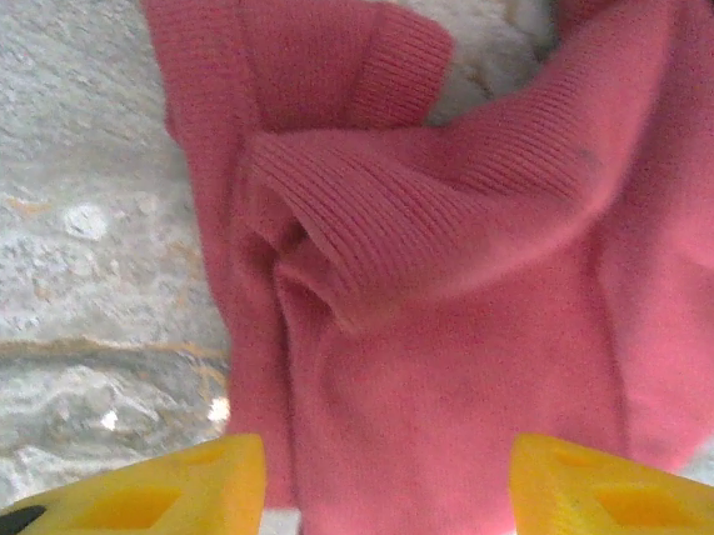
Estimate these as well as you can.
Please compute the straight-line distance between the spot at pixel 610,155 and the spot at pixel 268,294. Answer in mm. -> 87 mm.
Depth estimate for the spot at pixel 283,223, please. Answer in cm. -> 11.1 cm.
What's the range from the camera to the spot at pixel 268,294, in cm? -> 12.2 cm.
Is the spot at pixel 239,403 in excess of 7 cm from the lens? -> Yes.
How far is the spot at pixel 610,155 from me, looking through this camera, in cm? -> 10.9 cm.
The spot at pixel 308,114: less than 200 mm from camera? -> Yes.
